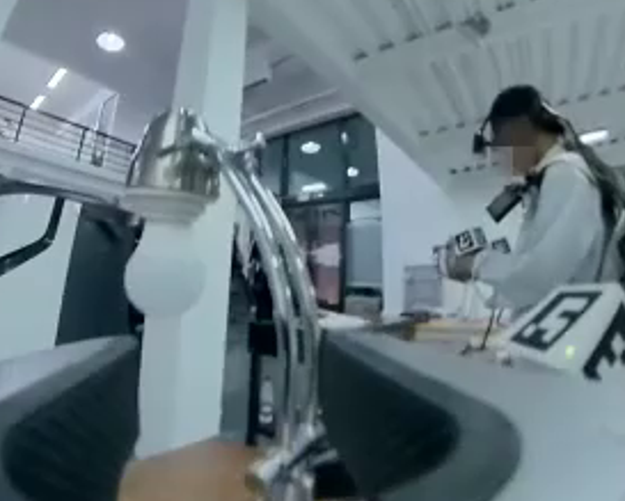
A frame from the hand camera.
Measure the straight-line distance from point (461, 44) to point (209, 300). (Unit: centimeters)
230.6 centimeters
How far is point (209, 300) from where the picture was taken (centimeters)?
115.7 centimeters
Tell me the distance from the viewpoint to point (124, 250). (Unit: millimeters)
1314 millimeters
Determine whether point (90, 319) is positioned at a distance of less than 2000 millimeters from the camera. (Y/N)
Y
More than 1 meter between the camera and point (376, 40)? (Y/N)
Y
